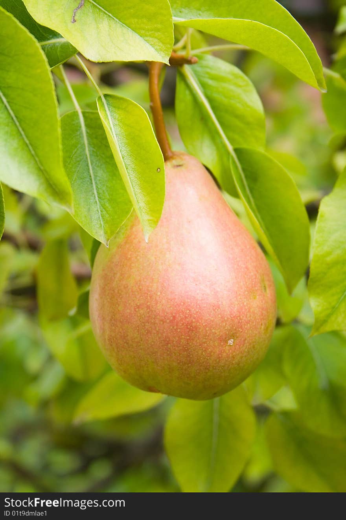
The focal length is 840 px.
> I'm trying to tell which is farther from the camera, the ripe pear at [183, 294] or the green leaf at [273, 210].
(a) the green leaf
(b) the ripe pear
(a)
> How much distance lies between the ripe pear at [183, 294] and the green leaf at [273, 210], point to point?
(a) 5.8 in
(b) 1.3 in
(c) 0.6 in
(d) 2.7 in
(d)
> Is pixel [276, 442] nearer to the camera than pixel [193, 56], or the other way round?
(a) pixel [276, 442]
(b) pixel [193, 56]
(b)
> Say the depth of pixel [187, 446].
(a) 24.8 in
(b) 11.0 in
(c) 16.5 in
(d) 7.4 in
(c)
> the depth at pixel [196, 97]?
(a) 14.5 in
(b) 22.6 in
(a)
